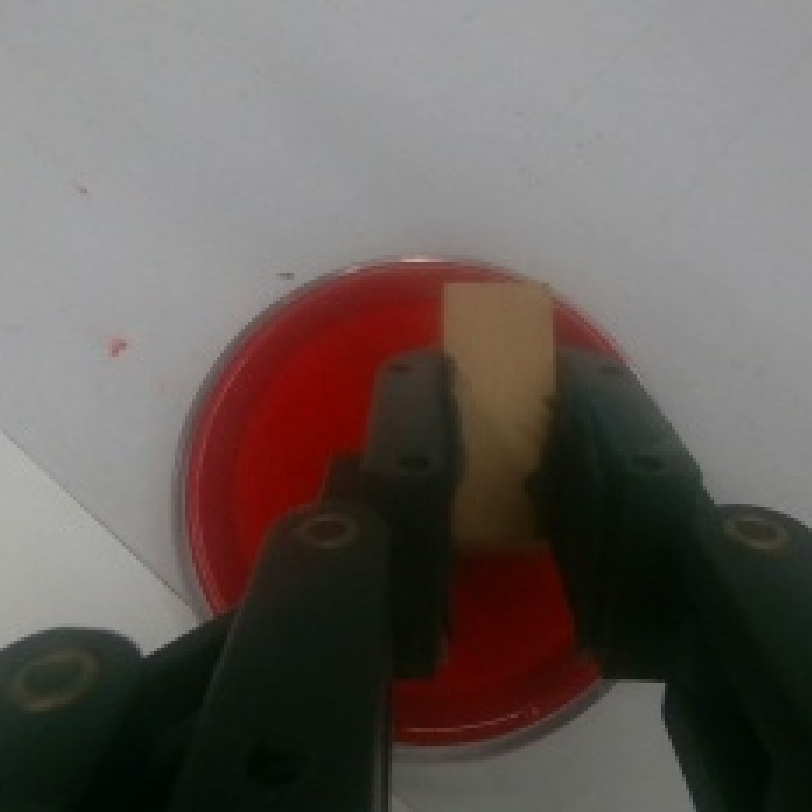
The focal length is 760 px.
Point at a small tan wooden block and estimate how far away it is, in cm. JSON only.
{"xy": [495, 313], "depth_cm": 10.0}
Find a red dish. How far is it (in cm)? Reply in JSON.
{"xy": [285, 397], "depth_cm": 12.2}
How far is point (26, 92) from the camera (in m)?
0.15
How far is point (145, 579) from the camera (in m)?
0.12
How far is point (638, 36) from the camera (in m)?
0.17
